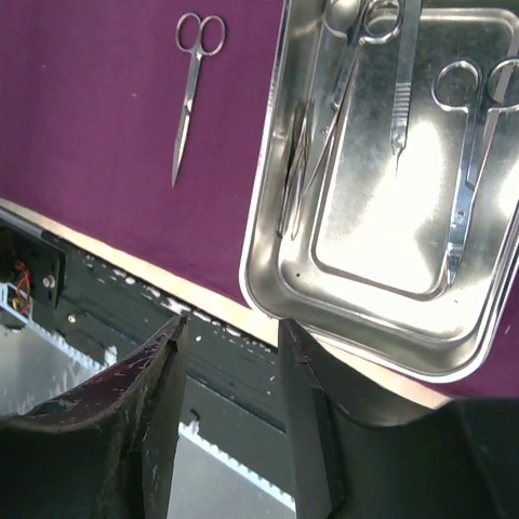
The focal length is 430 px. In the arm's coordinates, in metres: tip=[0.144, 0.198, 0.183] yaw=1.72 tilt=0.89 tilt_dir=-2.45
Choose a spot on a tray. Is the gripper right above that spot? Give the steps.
Tray: at (363, 267)
Going straight down, the gripper lands at: (368, 263)
Gap right in the image ≈ -0.003 m
Gap up in the image ≈ -0.003 m
Image right, in the arm's axes = (cos(yaw), sin(yaw)) = (cos(1.72), sin(1.72)) = (-0.149, 0.989)
Image up, in the arm's axes = (-sin(yaw), cos(yaw)) = (-0.989, -0.149)
Move = gap right × image right + gap up × image up = -0.003 × (-0.149, 0.989) + (-0.003) × (-0.989, -0.149) = (0.003, -0.003) m
Target = tip + move = (0.144, 0.198) + (0.003, -0.003) = (0.147, 0.195) m
Length of the move = √(0.003² + (-0.003)²) = 0.004 m
Lined up (within 0.02 m)? 0.004 < 0.02, so yes
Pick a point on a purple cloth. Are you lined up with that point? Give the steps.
Purple cloth: at (91, 72)
Going straight down, the gripper lands at: (368, 263)
Gap right in the image ≈ -0.272 m
Gap up in the image ≈ 0.163 m
Image right, in the arm's axes = (cos(yaw), sin(yaw)) = (cos(1.72), sin(1.72)) = (-0.149, 0.989)
Image up, in the arm's axes = (-sin(yaw), cos(yaw)) = (-0.989, -0.149)
Move = gap right × image right + gap up × image up = -0.272 × (-0.149, 0.989) + 0.163 × (-0.989, -0.149) = (-0.121, -0.293) m
Target = tip + move = (0.144, 0.198) + (-0.121, -0.293) = (0.023, -0.095) m
Length of the move = √((-0.121)² + (-0.293)²) = 0.317 m
Lined up (within 0.02 m)? 0.317 ≥ 0.02, so no
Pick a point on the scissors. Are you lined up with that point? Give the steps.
Scissors: at (197, 51)
Going straight down, the gripper lands at: (368, 263)
Gap right in the image ≈ -0.144 m
Gap up in the image ≈ 0.161 m
Image right, in the arm's axes = (cos(yaw), sin(yaw)) = (cos(1.72), sin(1.72)) = (-0.149, 0.989)
Image up, in the arm's axes = (-sin(yaw), cos(yaw)) = (-0.989, -0.149)
Move = gap right × image right + gap up × image up = -0.144 × (-0.149, 0.989) + 0.161 × (-0.989, -0.149) = (-0.138, -0.166) m
Target = tip + move = (0.144, 0.198) + (-0.138, -0.166) = (0.006, 0.032) m
Length of the move = √((-0.138)² + (-0.166)²) = 0.216 m
Lined up (within 0.02 m)? 0.216 ≥ 0.02, so no
